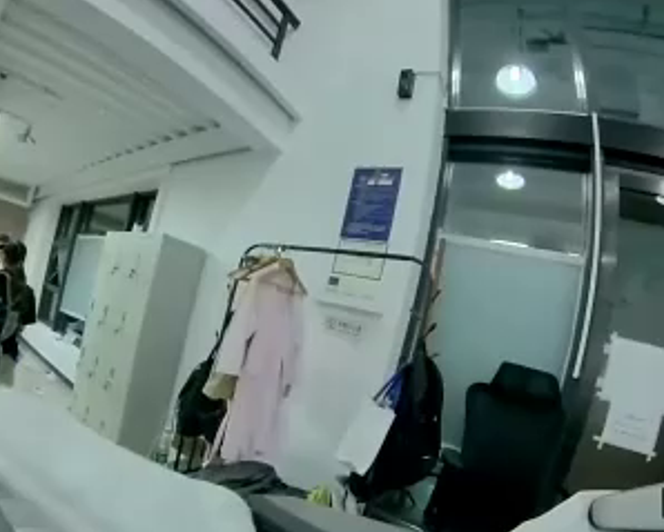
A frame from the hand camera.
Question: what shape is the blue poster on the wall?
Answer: Rectangular

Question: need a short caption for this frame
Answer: Office corner with coat rack and lockers

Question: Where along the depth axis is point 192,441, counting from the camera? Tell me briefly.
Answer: 160 cm.

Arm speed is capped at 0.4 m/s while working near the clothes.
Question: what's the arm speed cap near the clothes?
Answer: 0.4 m/s

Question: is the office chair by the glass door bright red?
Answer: No, the office chair by the glass door is black.

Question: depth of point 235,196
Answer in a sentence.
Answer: The camera is 258 cm from point 235,196.

